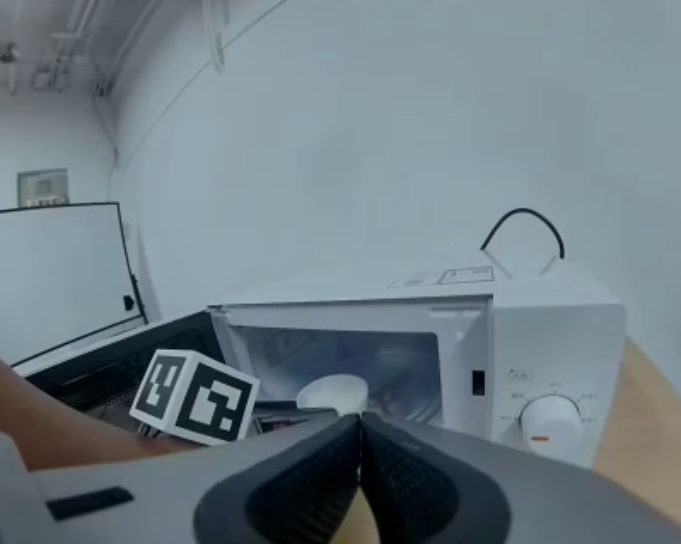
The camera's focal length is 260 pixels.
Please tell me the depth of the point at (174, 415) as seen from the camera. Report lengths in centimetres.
Roughly 15.0 cm.
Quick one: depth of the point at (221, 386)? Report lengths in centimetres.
Roughly 18.1 cm.
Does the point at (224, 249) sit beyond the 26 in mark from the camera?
Yes.
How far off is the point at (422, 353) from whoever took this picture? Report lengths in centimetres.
Roughly 47.1 cm.
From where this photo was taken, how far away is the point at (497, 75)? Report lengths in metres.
Roughly 0.508 m.
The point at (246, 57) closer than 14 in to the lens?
No.
